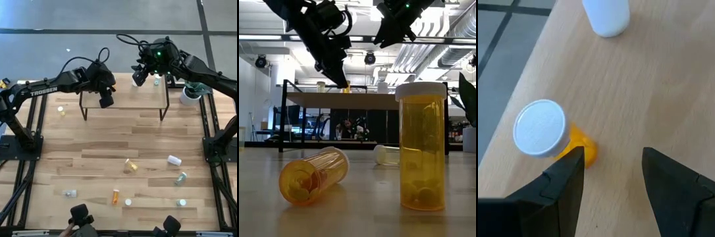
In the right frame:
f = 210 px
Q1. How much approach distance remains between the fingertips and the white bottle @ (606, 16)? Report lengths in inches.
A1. 3.0in from the fingertips.

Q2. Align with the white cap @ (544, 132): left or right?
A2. The answer is left.

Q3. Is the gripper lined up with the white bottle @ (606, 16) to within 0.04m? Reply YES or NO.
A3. NO

